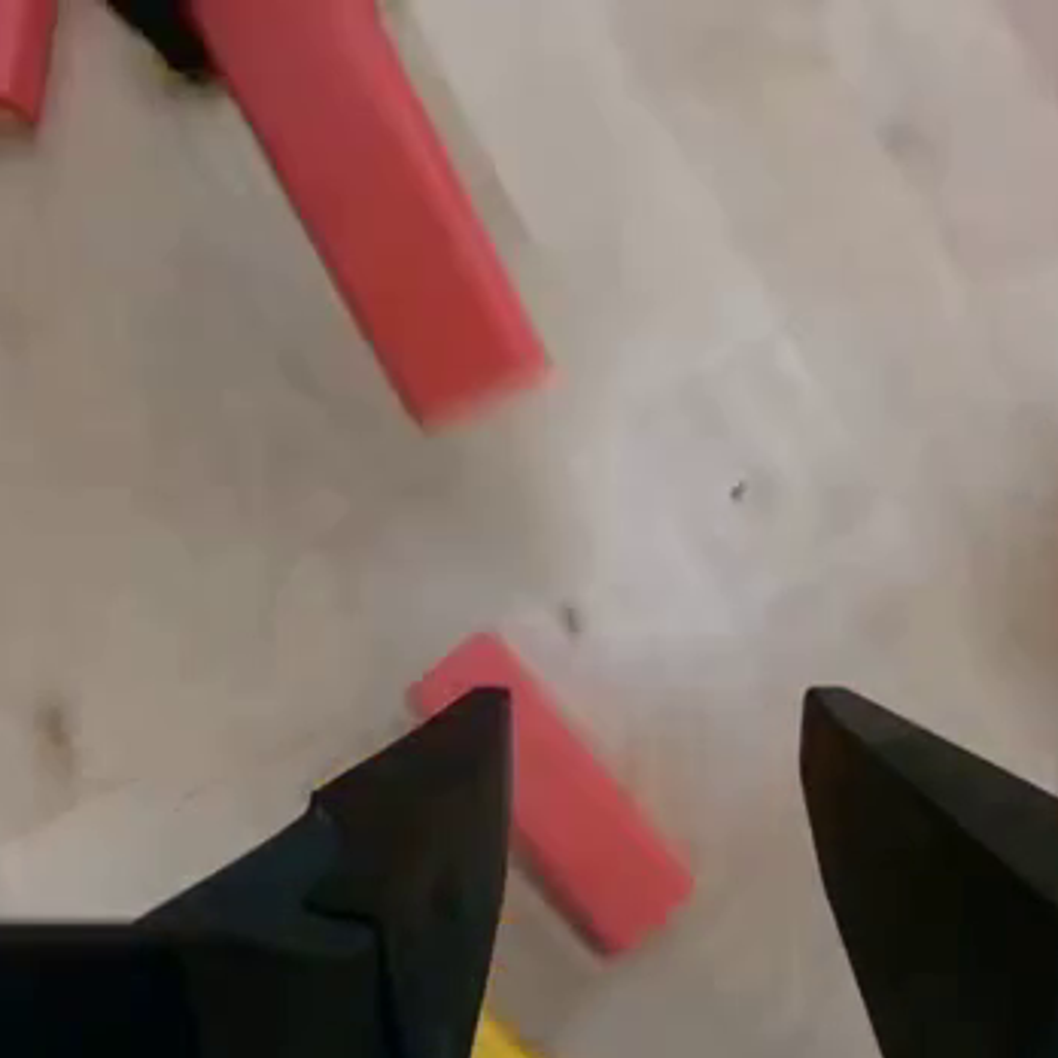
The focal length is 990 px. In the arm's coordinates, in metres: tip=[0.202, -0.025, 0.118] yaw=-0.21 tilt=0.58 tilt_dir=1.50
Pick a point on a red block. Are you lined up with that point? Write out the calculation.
Red block: at (551, 791)
Spot straight below the gripper: (670, 745)
Gap right in the image ~ -0.025 m
Gap up in the image ~ -0.011 m
Image right, in the arm's axes = (cos(yaw), sin(yaw)) = (cos(-0.21), sin(-0.21)) = (0.978, -0.208)
Image up, in the arm's axes = (-sin(yaw), cos(yaw)) = (0.208, 0.978)
Move = gap right * image right + gap up * image up = -0.025 * (0.978, -0.208) + (-0.011) * (0.208, 0.978) = (-0.027, -0.006) m
Target = tip + move = (0.202, -0.025) + (-0.027, -0.006) = (0.175, -0.031) m
Length of the move = sqrt((-0.027)**2 + (-0.006)**2) = 0.028 m
Lined up (within 0.02 m)? 0.028 >= 0.02, so no
